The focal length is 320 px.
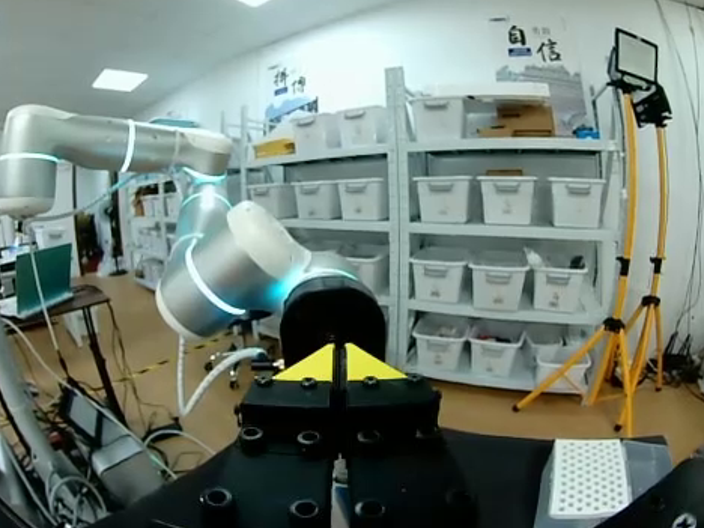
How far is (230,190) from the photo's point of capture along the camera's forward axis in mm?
2350

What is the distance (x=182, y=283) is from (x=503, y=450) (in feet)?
1.61

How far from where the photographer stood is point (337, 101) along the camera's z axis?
7.254 feet

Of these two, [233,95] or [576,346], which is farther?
[233,95]

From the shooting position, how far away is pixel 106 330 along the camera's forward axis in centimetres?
230.4

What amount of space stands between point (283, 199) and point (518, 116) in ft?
4.97

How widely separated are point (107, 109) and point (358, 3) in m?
4.13

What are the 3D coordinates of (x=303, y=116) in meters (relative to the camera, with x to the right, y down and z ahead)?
(-0.300, -0.904, 1.791)

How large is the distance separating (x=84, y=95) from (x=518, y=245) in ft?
16.75

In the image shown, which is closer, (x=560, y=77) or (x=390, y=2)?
(x=560, y=77)

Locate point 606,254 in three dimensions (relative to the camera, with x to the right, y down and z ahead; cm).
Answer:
(147.6, -0.7, 140.1)

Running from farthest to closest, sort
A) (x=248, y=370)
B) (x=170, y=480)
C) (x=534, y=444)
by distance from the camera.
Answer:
(x=248, y=370)
(x=170, y=480)
(x=534, y=444)

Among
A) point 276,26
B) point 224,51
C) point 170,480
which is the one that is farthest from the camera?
point 224,51

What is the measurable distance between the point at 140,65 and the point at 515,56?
3.57m

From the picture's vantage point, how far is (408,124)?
5.019 ft

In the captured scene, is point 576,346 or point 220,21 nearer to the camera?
point 576,346

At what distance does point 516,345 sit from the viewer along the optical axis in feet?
4.74

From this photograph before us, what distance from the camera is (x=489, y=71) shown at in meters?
1.63

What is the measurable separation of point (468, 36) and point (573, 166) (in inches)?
43.27

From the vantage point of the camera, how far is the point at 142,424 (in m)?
1.26

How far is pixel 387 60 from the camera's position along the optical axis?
1.95 meters

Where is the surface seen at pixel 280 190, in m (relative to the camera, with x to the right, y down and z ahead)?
(-0.455, -0.466, 1.948)

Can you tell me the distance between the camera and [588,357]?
4.184ft
